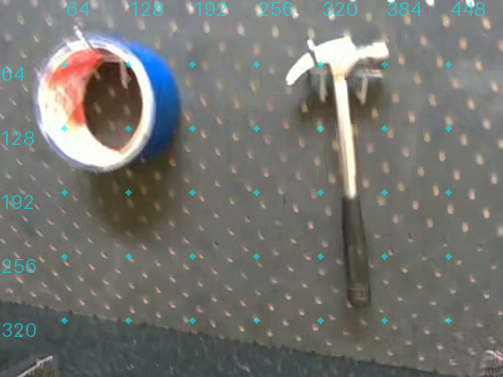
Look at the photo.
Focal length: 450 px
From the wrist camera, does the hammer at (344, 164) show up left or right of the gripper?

Right.

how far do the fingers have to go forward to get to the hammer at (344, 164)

23.6 centimetres.

